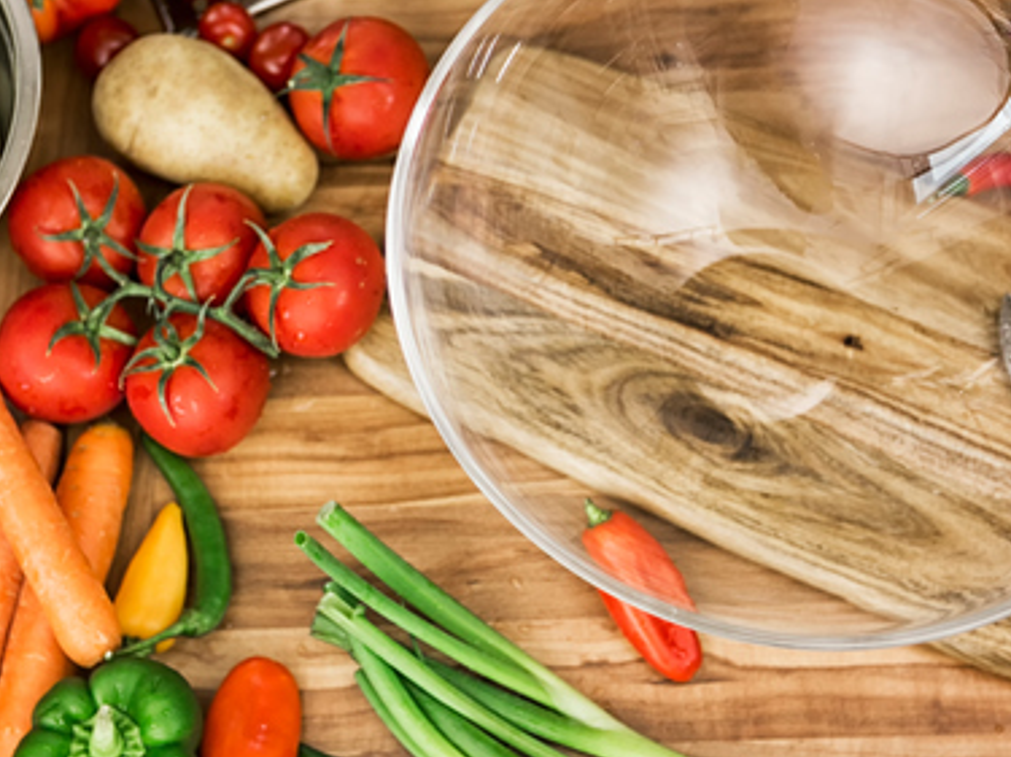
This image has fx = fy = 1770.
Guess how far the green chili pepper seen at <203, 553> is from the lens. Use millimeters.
658
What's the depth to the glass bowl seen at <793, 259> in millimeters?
636
